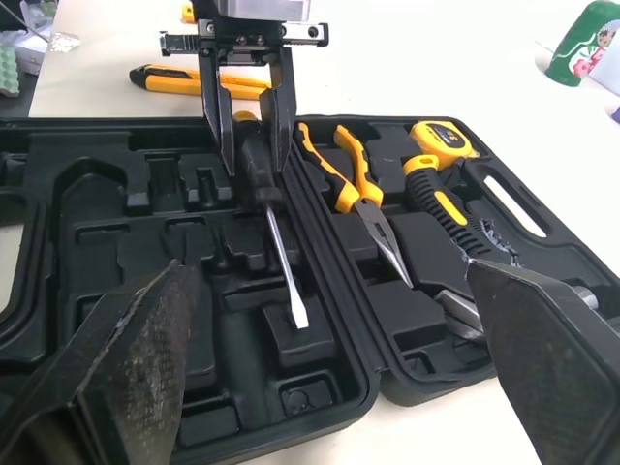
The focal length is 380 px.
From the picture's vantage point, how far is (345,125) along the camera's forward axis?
12.65 inches

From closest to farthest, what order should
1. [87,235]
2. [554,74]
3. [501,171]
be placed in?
[87,235], [501,171], [554,74]

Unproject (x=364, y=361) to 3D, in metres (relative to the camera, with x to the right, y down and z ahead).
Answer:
(0.025, 0.059, 0.175)

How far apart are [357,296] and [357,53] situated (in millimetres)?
409

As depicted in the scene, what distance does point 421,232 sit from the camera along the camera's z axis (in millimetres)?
245

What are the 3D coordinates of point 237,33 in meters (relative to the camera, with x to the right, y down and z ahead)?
(-0.044, -0.121, 0.227)

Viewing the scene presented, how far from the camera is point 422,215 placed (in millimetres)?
256

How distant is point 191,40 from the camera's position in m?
0.234

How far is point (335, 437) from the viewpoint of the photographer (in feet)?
0.559

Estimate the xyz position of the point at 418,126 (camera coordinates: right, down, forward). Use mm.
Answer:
(93, -94, 328)

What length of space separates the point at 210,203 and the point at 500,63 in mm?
559

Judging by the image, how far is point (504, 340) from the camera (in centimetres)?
8.2

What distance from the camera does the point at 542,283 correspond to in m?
0.072

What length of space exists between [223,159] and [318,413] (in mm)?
165

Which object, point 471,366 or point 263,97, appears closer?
point 471,366

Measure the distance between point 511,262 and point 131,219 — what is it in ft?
0.790

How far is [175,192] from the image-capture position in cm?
25.1

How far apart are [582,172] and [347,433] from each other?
37.9cm

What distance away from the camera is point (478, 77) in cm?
52.6

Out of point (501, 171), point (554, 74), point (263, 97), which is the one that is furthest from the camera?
point (554, 74)

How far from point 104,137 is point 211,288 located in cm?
14.3

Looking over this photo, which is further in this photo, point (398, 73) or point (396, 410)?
point (398, 73)
